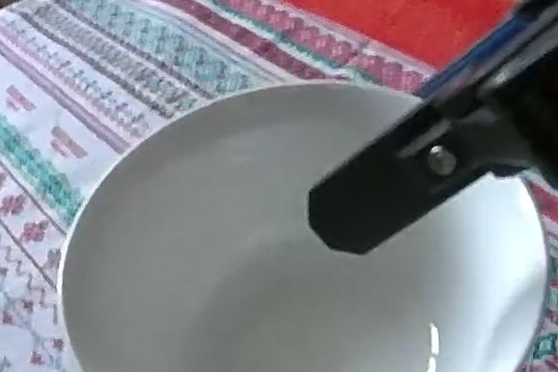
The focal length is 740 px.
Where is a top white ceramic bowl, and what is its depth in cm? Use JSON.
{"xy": [262, 356], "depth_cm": 18.4}
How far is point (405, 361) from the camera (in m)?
0.179
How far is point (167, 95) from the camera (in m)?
0.436
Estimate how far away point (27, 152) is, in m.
0.412
